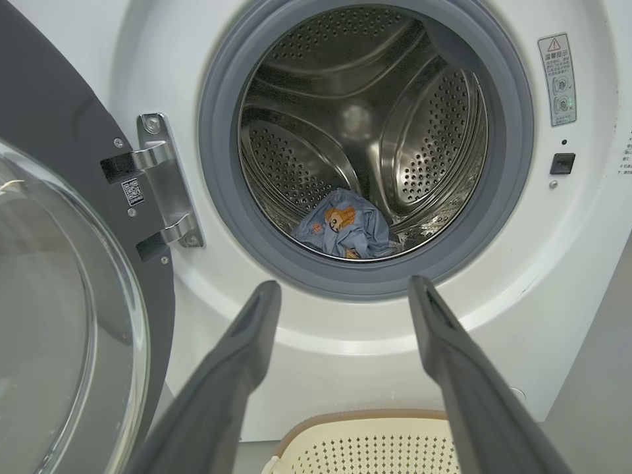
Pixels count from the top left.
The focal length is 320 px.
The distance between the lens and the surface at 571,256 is 31.8 cm.
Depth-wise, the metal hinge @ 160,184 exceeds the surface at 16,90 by 11.9 cm.
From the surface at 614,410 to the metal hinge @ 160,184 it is 75.6 cm.
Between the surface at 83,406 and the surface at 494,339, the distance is 40.4 cm.
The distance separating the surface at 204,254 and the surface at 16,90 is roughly 20.6 cm.
